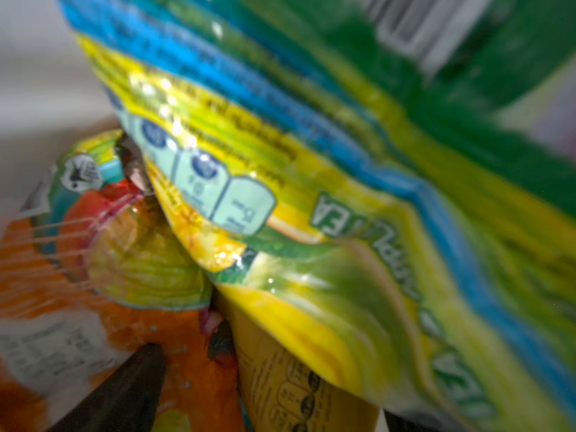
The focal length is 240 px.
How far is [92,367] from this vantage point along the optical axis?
0.263ft

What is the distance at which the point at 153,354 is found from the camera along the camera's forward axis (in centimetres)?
8.2

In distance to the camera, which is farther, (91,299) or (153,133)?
(91,299)

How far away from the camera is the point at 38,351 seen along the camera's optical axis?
0.239 ft

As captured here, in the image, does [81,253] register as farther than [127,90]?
Yes

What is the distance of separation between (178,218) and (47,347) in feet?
0.22

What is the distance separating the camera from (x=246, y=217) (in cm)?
5.5

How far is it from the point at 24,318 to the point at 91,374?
0.03 meters

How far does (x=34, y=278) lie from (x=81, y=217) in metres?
0.03

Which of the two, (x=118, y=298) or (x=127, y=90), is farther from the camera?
(x=118, y=298)

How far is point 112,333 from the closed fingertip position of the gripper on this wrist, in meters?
0.06

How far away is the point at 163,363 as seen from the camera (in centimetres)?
8.9

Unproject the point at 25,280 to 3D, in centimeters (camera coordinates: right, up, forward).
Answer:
(-8.3, -1.9, 7.0)

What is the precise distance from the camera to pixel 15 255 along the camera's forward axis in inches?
2.68

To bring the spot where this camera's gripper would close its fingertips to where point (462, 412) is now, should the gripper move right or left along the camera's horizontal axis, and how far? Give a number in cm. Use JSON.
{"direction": "right", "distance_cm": 4.5}

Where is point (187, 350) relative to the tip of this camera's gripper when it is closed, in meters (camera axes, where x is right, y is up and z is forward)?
(-0.031, 0.003, -0.007)

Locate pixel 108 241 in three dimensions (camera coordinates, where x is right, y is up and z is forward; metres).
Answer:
(-0.057, -0.007, 0.072)

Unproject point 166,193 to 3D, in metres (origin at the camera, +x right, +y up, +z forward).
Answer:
(-0.031, 0.005, 0.059)

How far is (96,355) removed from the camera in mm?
80

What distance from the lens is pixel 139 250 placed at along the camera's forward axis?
75 millimetres

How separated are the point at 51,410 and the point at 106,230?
63mm

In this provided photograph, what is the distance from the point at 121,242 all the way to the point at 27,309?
3.6cm

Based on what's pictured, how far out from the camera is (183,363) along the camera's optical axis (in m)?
0.09

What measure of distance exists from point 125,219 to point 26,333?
47 mm
